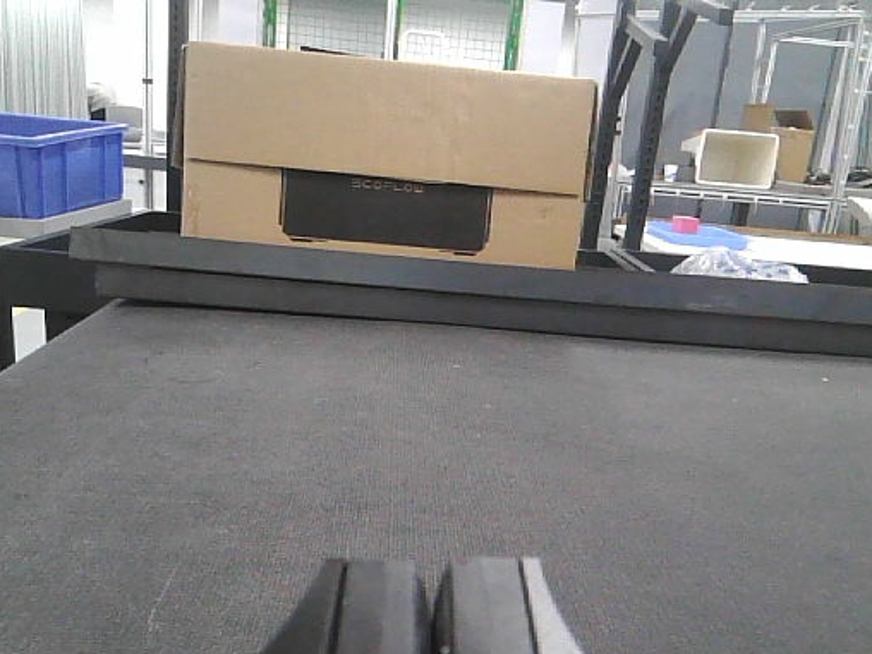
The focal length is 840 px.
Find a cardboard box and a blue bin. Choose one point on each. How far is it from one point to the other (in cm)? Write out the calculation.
Cardboard box: pixel (385, 153), depth: about 94.8 cm
Blue bin: pixel (6, 165), depth: about 148.1 cm
Gap across the image: about 69.0 cm
Depth gap = 148.1 - 94.8 = 53.3 cm
Total distance = sqrt(gap across the image^2 + depth gap^2) = sqrt(69.0^2 + 53.3^2) = 87.2 cm
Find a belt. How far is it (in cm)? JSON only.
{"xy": [404, 429], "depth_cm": 65.9}
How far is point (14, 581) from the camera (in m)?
0.424
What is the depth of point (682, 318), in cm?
98.7
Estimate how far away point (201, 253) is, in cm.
94.3
